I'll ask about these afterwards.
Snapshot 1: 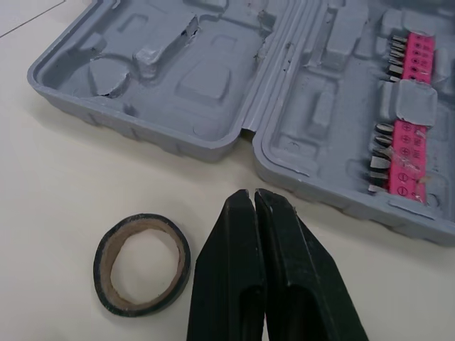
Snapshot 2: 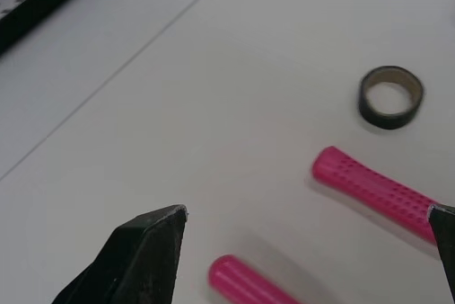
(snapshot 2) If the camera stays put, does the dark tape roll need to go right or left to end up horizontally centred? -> left
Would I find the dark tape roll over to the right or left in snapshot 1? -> left
